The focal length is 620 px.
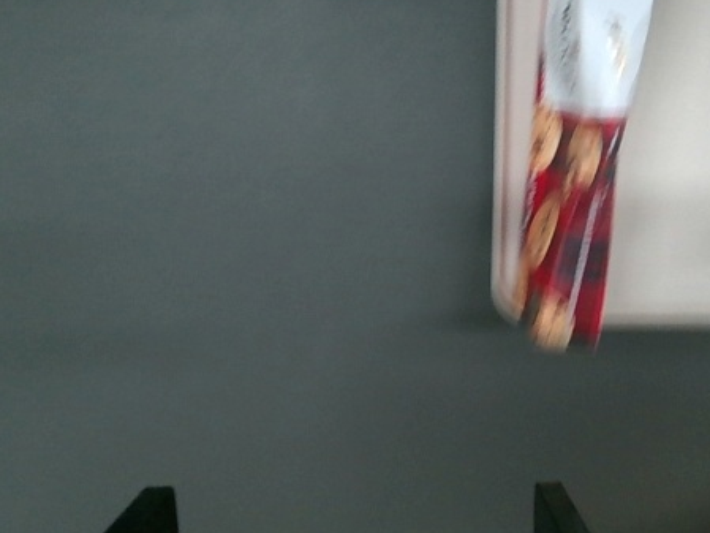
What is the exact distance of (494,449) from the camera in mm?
513

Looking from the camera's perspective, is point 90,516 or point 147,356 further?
point 90,516

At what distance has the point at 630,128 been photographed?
16.90 inches

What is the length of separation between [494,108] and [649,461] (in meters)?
0.32

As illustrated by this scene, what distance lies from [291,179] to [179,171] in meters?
0.09

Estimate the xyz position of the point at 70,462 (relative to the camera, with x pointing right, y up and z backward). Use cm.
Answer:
(-26.0, -18.0, -57.2)

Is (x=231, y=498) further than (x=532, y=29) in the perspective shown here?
Yes

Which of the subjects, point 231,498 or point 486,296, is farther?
point 231,498

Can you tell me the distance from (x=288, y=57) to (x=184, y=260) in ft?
0.58

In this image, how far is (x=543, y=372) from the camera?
0.49 metres

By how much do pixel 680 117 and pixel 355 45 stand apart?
0.24 m

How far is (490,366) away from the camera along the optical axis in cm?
49.2

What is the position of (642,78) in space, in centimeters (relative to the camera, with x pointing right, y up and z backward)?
(20.1, 13.1, -41.9)

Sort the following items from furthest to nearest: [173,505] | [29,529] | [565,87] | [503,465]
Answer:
[29,529] > [503,465] > [565,87] > [173,505]

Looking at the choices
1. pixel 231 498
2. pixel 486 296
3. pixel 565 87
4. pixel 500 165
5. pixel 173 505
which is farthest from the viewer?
pixel 231 498

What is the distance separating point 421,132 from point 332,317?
0.529 ft

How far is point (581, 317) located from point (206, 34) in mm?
325

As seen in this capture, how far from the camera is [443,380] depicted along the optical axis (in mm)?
501

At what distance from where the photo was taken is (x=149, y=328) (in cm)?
52.2

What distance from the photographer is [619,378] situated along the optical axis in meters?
0.48

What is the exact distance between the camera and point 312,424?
20.78 inches

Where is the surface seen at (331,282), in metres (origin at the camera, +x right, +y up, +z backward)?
(-0.018, -0.013, -0.490)

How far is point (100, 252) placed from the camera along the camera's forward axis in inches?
20.00
